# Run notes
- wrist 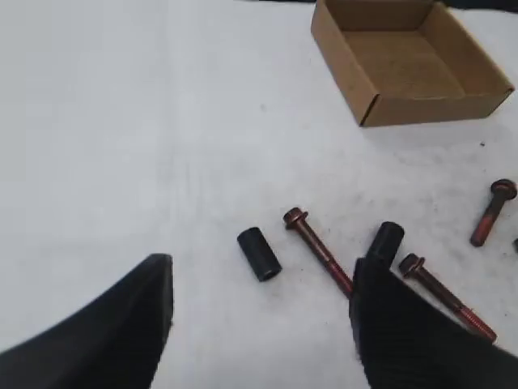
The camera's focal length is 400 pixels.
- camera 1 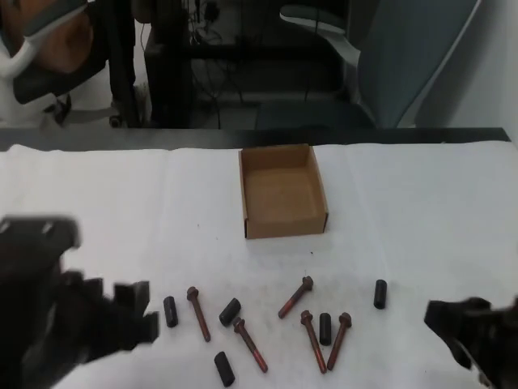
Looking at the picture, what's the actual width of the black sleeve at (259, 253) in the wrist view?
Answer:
about 1.8 centimetres
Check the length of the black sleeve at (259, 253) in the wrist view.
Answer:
about 3.7 centimetres
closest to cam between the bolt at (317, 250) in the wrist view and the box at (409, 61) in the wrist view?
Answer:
the bolt
